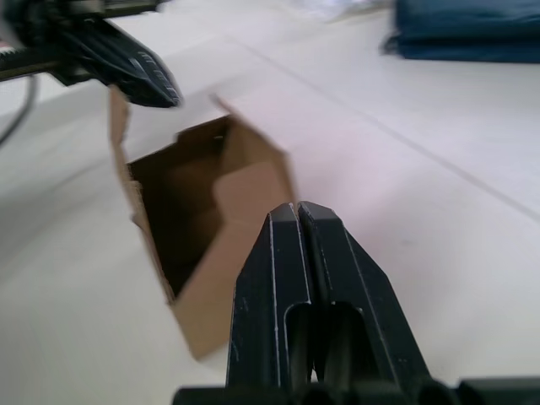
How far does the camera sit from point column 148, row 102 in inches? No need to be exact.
Around 7 inches.
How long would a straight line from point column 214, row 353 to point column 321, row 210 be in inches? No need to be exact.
Around 5 inches.
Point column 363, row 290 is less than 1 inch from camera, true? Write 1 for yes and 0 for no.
0
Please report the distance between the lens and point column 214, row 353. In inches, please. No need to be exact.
Around 7 inches.
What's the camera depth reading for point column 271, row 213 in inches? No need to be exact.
Around 3 inches.
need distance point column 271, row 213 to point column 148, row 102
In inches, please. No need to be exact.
Around 5 inches.
